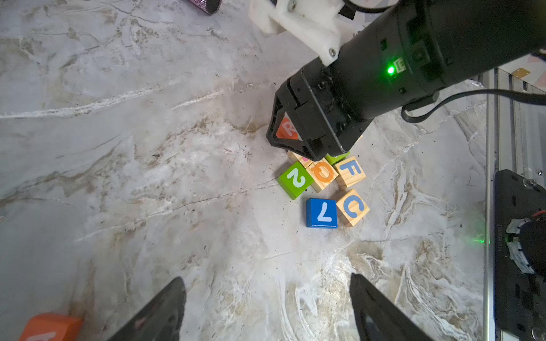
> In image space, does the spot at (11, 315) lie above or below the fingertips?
below
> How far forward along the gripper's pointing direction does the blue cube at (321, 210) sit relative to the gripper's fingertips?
about 10.8cm
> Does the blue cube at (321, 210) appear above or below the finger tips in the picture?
above
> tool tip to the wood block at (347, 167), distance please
about 17.5cm
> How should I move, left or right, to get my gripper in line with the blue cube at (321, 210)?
right
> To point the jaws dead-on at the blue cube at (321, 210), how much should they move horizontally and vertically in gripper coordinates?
5.6cm to the right, 3.6cm down
